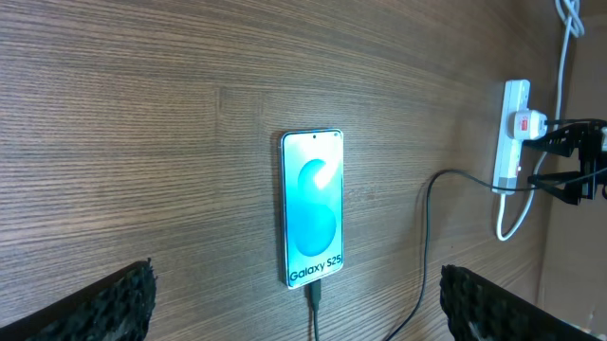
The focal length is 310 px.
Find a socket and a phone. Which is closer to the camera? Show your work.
Socket: at (506, 170), depth ≈ 54.9 cm
Phone: at (310, 148), depth ≈ 27.6 cm
Depths: 27.6 < 54.9
Answer: phone
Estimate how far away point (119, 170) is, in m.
0.195
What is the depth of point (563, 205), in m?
0.797
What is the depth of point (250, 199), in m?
0.256
